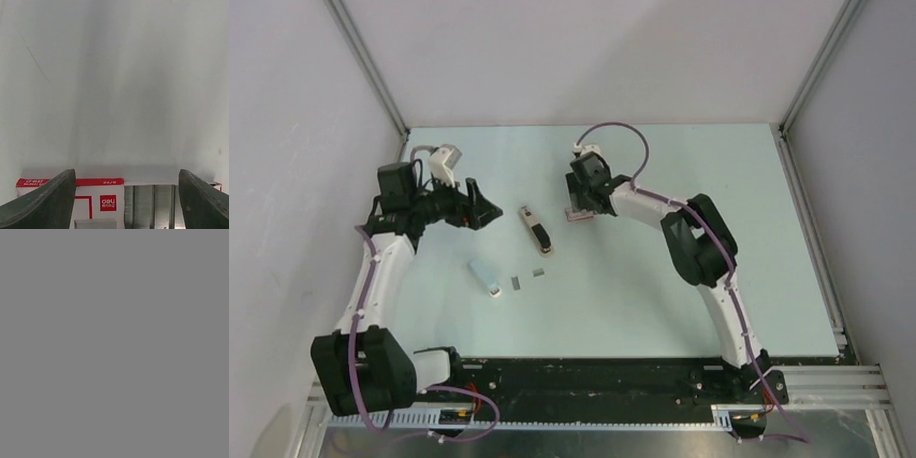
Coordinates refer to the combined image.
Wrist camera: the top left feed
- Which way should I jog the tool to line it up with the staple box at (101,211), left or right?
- left
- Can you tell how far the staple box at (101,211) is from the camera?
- approx. 158 mm
